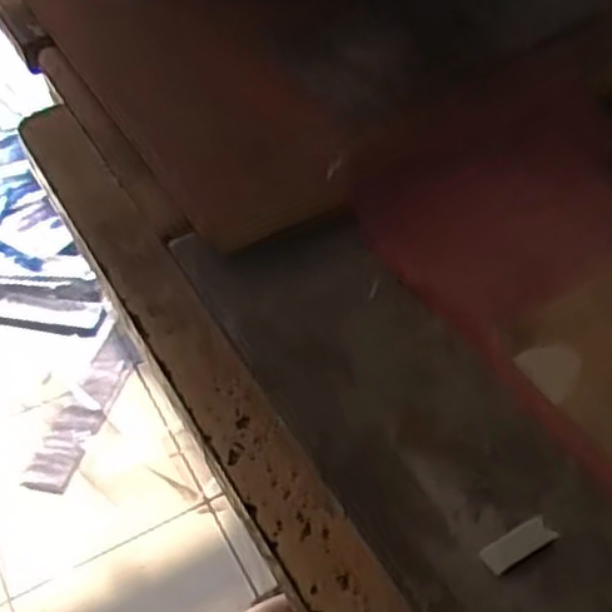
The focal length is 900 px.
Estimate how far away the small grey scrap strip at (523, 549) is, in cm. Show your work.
Endpoints: (486, 566), (548, 525)
Physical size ≈ 3.0 cm
Size in pixels = √((548 − 486)² + (566 − 525)²) = 74 px
Distance from the camera = focal length × physical size / size in pixels = 900 × 3.0 / 74 = 36.5 cm
